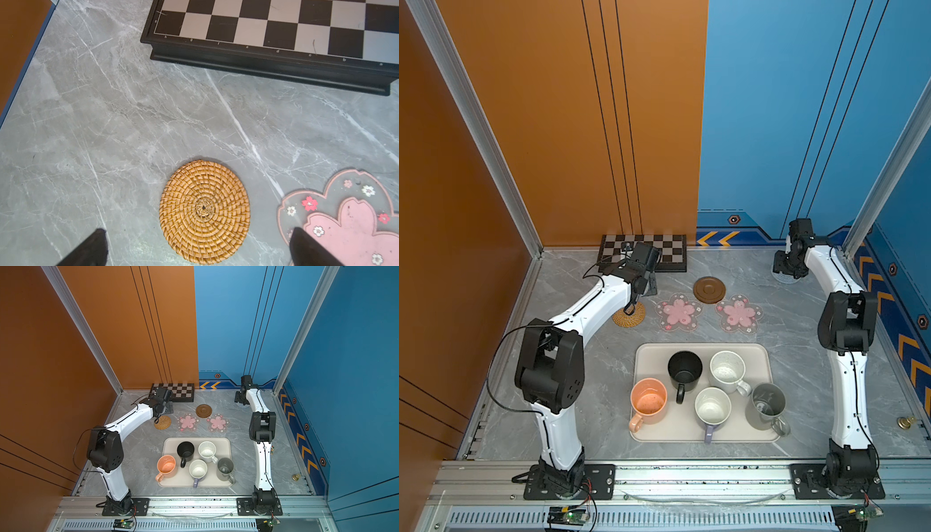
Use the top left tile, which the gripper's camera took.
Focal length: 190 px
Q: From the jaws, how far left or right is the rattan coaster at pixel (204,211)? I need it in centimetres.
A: 0.9 centimetres right
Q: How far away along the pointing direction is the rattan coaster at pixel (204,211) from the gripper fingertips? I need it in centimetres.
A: 9.8 centimetres
